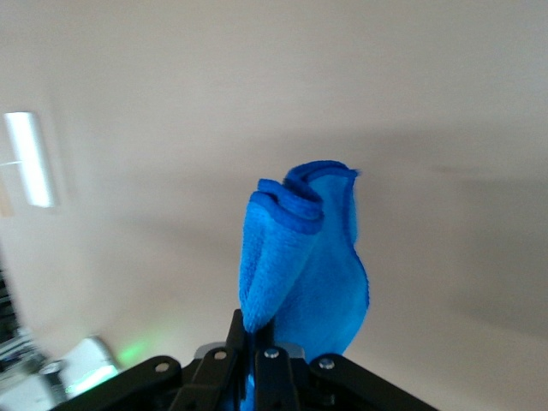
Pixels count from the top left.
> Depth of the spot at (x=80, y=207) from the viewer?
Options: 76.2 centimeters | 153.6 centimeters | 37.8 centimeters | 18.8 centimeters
76.2 centimeters
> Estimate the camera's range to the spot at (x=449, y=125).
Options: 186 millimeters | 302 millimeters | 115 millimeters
302 millimeters
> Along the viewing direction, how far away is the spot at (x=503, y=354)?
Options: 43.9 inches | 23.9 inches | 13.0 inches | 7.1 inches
13.0 inches
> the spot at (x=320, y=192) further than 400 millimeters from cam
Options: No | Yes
No
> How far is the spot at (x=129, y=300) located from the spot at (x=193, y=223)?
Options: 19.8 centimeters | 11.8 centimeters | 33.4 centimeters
33.4 centimeters
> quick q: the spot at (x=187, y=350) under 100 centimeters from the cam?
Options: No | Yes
Yes
